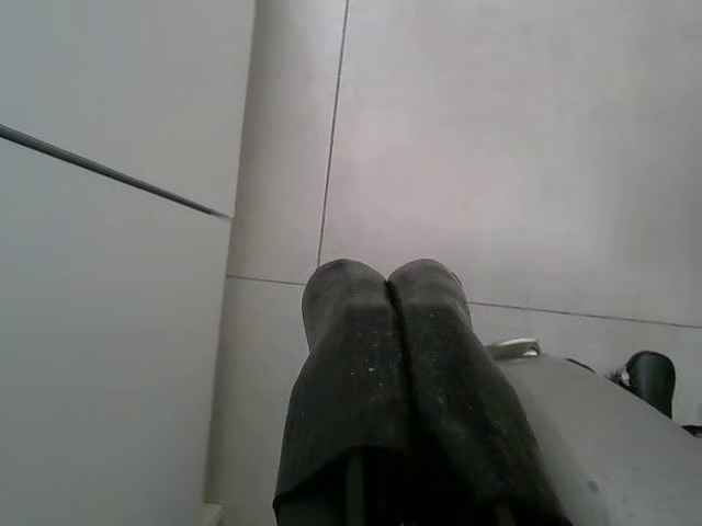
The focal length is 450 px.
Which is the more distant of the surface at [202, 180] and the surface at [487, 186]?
The surface at [487, 186]

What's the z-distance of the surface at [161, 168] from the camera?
Around 415 millimetres

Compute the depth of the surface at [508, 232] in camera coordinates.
Around 657 millimetres

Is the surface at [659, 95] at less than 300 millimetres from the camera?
No

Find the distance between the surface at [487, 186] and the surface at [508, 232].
Around 75 millimetres

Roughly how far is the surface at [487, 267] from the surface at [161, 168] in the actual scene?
Around 459 millimetres

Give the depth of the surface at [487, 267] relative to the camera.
Around 660 millimetres

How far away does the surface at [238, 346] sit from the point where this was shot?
Around 680 millimetres

